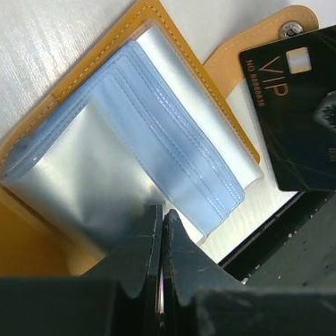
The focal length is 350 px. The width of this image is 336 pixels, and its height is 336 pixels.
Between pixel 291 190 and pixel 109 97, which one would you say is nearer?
pixel 109 97

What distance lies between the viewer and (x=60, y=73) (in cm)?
12.5

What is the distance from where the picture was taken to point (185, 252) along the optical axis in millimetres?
95

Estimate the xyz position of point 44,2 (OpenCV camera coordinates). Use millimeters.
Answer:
(-43, -57, 118)

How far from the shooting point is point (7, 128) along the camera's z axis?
4.64 inches

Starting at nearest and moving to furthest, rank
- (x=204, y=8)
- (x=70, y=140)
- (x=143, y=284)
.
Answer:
(x=143, y=284) → (x=70, y=140) → (x=204, y=8)

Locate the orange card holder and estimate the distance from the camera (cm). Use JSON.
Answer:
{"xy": [2, 244], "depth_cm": 10.4}

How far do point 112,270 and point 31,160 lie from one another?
4.8cm

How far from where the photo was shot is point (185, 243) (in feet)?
0.334

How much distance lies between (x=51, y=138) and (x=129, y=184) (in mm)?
35

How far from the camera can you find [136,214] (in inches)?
5.37

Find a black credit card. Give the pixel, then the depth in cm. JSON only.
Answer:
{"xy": [306, 101], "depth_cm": 16.8}

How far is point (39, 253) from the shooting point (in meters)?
0.114

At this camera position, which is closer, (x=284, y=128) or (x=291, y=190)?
(x=284, y=128)

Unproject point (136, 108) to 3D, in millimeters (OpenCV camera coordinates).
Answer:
(-12, -23, 134)

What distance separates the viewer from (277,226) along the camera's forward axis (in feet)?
0.722

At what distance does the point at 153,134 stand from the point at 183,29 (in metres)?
0.051

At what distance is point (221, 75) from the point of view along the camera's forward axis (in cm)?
16.9
